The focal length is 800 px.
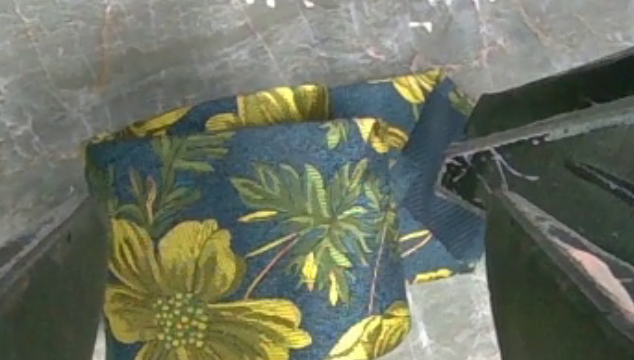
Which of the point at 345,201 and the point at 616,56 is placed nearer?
the point at 345,201

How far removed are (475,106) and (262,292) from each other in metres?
0.115

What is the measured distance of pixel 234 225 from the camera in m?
0.175

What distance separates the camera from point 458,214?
258 millimetres

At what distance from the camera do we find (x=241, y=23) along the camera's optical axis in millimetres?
248

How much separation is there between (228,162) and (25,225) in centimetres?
7.7

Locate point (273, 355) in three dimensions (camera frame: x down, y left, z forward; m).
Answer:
(0.037, 0.009, 0.176)

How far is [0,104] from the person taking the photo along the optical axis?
216 mm

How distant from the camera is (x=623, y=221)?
19.6cm

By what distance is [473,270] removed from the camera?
0.289 m

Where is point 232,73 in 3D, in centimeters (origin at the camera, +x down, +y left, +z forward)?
(-3.3, 2.6, 24.7)

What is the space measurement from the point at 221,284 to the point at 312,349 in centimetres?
2.4

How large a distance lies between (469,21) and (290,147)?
0.452 ft

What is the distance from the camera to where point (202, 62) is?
243 mm

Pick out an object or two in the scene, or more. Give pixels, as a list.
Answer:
- navy tie [249, 260]

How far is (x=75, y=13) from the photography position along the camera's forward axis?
22.5 cm

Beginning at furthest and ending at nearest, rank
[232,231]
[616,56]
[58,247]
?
[616,56] > [232,231] > [58,247]

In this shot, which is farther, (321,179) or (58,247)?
(321,179)
